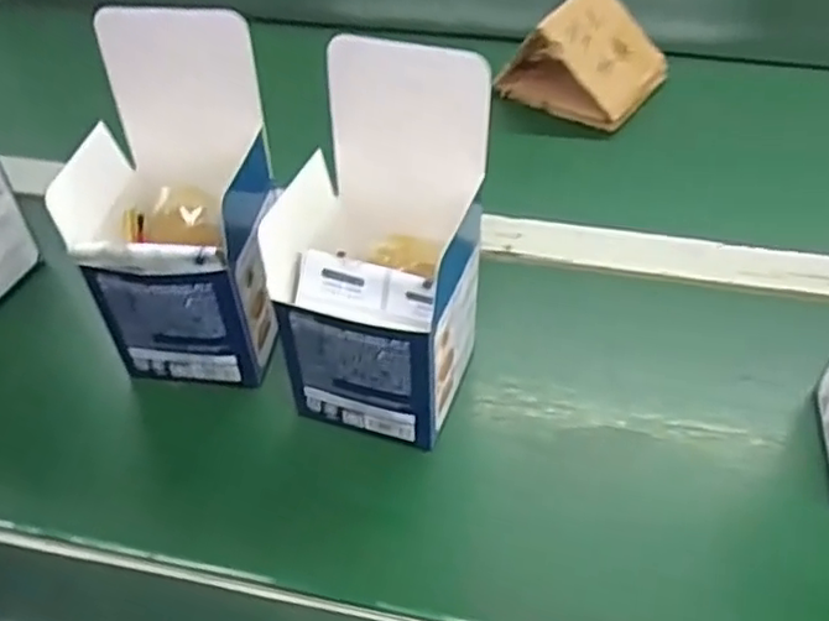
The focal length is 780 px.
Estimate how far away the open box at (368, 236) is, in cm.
39.6
